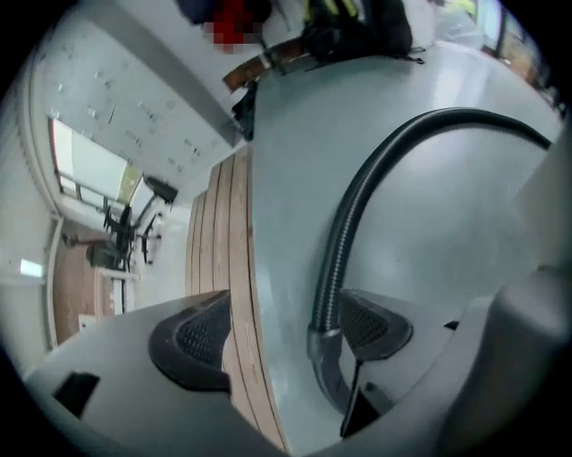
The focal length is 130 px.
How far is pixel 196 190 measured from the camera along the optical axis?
1210 millimetres

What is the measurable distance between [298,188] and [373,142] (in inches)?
7.92

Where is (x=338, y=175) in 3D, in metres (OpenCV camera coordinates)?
(0.105, -0.105, 0.255)

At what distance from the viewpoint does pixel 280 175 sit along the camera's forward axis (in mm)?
325

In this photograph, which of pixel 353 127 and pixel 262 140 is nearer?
pixel 353 127

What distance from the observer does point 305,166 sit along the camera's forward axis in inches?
11.77

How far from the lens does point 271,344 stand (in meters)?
0.213

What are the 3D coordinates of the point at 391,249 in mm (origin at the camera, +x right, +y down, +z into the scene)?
(163, 35, 179)

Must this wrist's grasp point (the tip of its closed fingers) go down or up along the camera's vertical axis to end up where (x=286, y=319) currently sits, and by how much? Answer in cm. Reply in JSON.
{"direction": "down", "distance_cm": 11.6}

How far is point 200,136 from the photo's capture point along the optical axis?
84.3cm

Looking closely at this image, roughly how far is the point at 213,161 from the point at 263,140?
95.1 cm

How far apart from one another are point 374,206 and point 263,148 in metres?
0.365

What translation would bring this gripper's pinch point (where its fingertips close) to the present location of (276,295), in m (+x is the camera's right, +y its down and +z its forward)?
(-0.027, 0.079, 0.132)

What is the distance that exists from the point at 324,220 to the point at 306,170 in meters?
0.134

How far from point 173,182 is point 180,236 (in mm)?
628

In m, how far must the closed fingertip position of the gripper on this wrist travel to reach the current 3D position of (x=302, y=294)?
0.131

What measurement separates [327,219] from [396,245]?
0.406 feet

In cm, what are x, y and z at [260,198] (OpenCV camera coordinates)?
(-6.5, -7.1, 33.0)

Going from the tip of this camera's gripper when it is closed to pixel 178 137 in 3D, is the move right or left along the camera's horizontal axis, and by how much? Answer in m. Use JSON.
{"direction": "left", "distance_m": 0.869}

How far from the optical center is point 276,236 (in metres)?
0.278

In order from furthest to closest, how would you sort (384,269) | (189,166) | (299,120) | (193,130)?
1. (189,166)
2. (193,130)
3. (299,120)
4. (384,269)

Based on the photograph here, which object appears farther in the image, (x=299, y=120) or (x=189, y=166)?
(x=189, y=166)

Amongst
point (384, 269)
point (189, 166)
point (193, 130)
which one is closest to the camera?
point (384, 269)

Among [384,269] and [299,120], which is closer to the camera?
[384,269]

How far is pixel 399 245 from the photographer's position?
0.174 m

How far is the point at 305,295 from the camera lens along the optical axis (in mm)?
218

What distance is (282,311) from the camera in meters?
0.226
